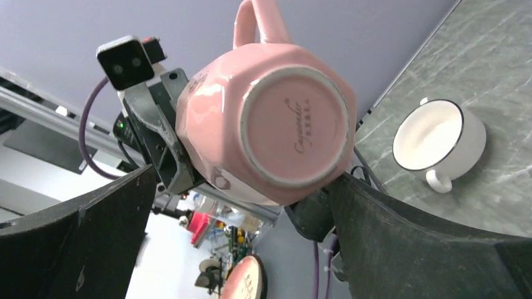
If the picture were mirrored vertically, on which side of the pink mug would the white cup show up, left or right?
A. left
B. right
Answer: B
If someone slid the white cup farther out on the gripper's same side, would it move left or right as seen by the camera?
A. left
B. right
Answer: B
